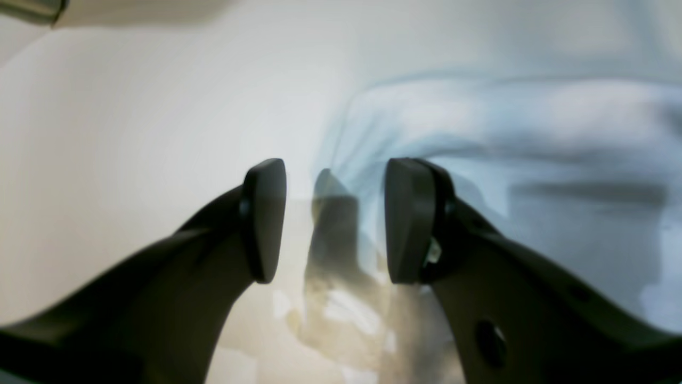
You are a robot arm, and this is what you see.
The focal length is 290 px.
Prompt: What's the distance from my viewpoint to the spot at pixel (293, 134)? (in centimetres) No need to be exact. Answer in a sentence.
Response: The distance between the lens and the spot at pixel (293, 134) is 15 cm.

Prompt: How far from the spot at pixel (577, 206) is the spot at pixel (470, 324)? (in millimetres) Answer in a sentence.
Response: The distance of the spot at pixel (470, 324) from the spot at pixel (577, 206) is about 77 mm.

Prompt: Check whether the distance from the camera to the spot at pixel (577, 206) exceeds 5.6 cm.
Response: Yep.

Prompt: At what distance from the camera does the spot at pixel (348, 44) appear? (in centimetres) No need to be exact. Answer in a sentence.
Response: Looking through the camera, the spot at pixel (348, 44) is about 14 cm away.

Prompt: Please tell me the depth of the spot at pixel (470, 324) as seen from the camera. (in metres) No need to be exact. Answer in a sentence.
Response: In camera coordinates, the spot at pixel (470, 324) has a depth of 0.08 m.

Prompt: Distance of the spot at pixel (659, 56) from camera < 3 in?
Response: Nope.

